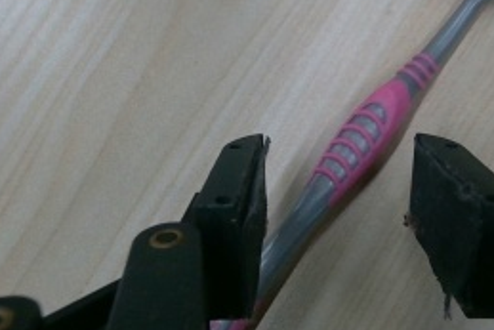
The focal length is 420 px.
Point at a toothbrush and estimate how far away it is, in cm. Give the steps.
Location: (367, 134)
Endpoints: (351, 116), (389, 144)
Apparent size = √((389 − 351)² + (144 − 116)²) = 47 px
Physical size ≈ 1.3 cm
Distance = focal length × physical size ÷ apparent size = 420 × 1.3 ÷ 47 = 11.6 cm
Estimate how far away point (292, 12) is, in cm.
13.4
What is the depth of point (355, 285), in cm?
11.8
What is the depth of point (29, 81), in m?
0.143
